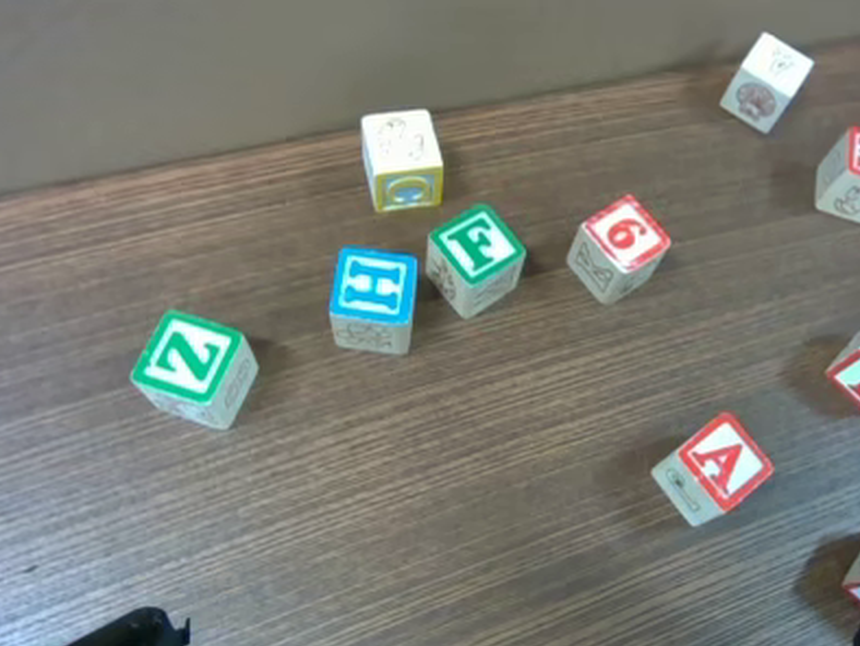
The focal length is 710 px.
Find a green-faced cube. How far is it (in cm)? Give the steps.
Position in the image: (474, 262)
Opposite edges: (436, 287), (510, 232)
Size in pixels = √((510 - 436)² + (287 - 232)²) = 92 px
Real size ≈ 3.9 cm
Depth = focal length × real size / size in pixels = 710 × 3.9 / 92 = 30.1 cm
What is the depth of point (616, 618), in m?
0.273
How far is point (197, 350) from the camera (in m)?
0.254
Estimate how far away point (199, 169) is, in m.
0.315
